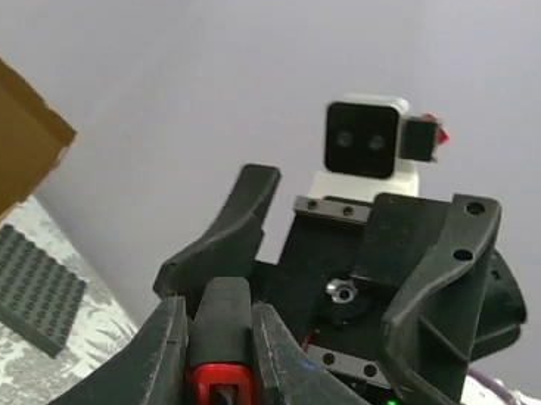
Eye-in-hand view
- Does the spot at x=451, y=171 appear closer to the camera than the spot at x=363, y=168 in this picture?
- no
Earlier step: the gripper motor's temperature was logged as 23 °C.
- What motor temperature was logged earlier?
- 23 °C
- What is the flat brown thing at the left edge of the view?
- It looks like a piece of cardboard, probably part of a box.
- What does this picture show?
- A black robot gripper with two open jaws and a small white device with a dark front face, seen from a wrist camera over a patterned surface with a studded grey plate and a piece of cardboard, against a plain pale wall.
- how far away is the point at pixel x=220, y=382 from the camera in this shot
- It's roughly 118 mm from the lens.
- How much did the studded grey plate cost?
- The photo can't show what the plate cost.
